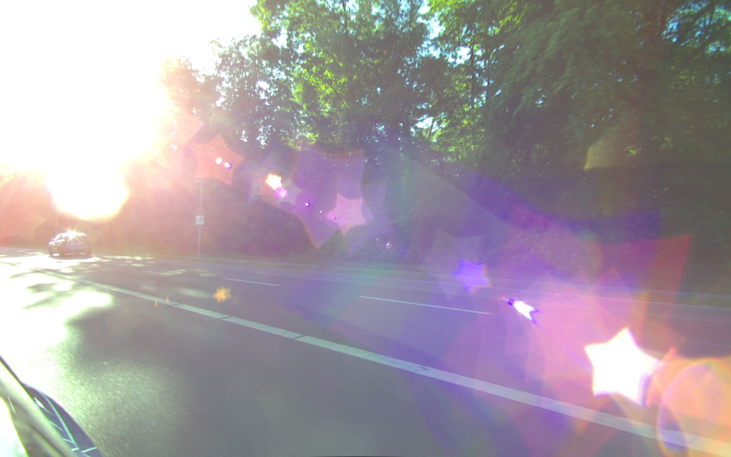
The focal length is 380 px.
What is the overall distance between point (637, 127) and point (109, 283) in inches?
639

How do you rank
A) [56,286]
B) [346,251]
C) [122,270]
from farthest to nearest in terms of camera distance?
[346,251] → [122,270] → [56,286]

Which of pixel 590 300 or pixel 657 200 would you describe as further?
pixel 657 200

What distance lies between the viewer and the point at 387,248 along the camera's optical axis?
2036 cm

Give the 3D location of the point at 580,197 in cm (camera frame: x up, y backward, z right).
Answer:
(109, -1442, 838)

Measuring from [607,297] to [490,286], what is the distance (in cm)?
252

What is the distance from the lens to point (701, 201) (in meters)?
12.2

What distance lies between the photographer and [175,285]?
10857 mm

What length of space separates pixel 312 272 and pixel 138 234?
117ft

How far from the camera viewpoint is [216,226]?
33.3 m

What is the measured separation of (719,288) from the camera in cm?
1005

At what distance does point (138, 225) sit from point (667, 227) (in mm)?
44770

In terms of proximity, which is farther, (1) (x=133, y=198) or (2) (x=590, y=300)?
(1) (x=133, y=198)

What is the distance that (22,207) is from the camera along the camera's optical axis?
70386mm

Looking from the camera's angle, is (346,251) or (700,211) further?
(346,251)

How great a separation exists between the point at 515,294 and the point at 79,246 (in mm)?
28507

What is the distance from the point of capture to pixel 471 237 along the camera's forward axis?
1690 centimetres

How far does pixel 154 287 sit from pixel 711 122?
18.6 meters

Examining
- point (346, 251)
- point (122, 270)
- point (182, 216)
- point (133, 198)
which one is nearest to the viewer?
point (122, 270)

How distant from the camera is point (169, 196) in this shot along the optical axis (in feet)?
121

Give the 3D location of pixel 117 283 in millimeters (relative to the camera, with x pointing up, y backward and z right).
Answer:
(-1678, -11655, -7428)

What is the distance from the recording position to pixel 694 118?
12640 mm

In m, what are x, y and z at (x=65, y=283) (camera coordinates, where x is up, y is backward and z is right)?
(-1.72, -12.04, -9.33)
